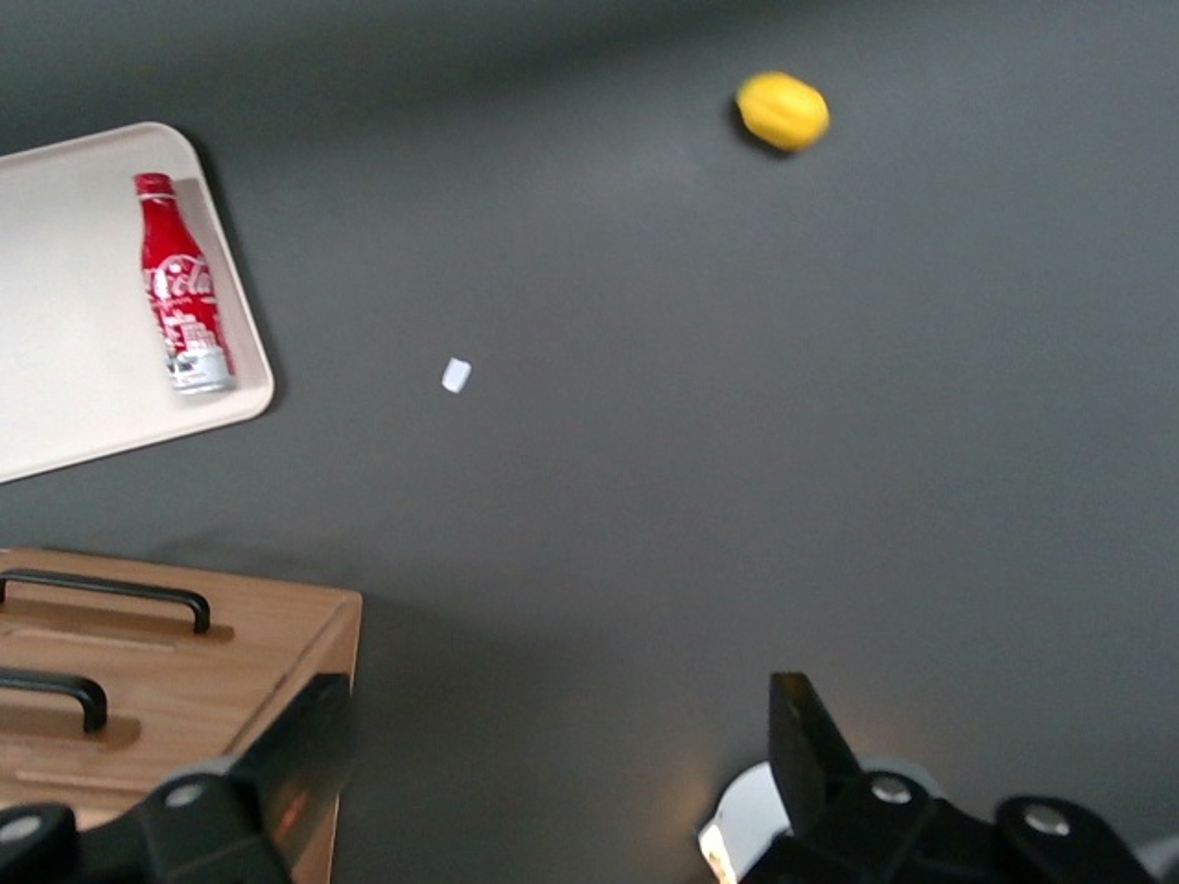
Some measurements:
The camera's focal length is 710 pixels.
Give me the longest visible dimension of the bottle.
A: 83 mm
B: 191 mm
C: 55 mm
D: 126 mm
B
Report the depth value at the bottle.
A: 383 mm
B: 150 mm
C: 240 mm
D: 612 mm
D
